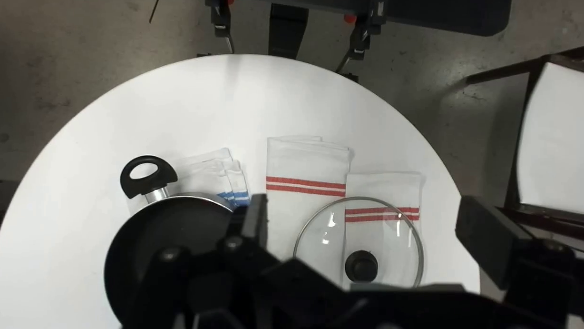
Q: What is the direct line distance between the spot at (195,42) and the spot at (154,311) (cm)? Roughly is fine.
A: 149 cm
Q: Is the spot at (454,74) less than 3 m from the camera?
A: Yes
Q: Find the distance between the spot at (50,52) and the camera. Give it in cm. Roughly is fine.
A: 140 cm
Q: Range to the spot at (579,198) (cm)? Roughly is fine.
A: 94 cm
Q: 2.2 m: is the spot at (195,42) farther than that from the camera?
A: No
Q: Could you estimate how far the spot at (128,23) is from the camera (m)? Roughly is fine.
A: 1.41 m
